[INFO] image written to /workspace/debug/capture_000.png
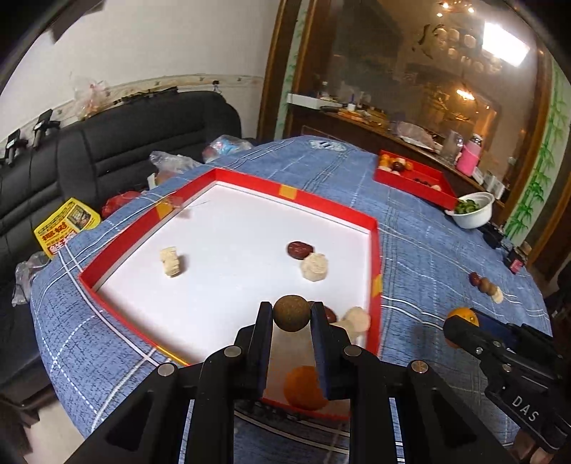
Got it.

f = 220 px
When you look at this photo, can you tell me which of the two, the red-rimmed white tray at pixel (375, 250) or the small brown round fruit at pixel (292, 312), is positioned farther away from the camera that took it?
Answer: the red-rimmed white tray
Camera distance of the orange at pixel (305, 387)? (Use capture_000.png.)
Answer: 4.8 in
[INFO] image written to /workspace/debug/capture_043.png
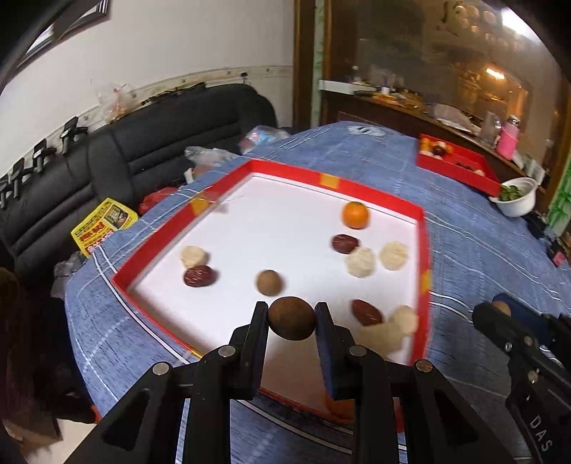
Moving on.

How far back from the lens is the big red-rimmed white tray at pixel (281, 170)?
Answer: 12.1 in
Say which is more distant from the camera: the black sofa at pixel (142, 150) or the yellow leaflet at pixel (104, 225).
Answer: the black sofa
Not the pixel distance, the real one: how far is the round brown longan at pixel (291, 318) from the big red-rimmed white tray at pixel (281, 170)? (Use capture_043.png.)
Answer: 10.0 in
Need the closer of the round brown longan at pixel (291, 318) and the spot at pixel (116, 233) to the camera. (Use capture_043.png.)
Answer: the round brown longan at pixel (291, 318)
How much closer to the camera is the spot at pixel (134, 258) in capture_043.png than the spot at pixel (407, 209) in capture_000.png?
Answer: 9.6 in
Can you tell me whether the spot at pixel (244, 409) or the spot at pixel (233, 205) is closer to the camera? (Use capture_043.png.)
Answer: the spot at pixel (244, 409)
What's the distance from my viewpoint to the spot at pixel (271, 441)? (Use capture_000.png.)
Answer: 4.3 in
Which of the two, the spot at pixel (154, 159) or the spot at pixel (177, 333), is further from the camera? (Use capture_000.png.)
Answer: the spot at pixel (154, 159)
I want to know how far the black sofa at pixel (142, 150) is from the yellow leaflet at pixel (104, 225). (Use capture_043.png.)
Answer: 16.5 in
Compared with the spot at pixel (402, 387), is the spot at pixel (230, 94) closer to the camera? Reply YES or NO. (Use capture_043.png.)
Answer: NO
